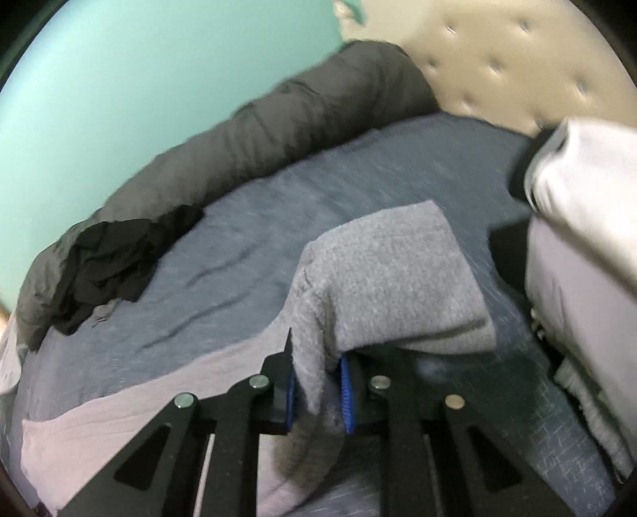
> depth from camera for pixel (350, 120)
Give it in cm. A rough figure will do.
Approximately 48 cm.
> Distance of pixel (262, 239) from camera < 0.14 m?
Nope.
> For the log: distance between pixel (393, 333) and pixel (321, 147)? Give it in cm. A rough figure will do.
Approximately 53 cm.
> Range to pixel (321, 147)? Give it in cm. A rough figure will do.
Approximately 52 cm.
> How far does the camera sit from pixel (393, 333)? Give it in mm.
Approximately 96 mm.
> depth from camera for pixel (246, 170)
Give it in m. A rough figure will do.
Approximately 0.51 m.
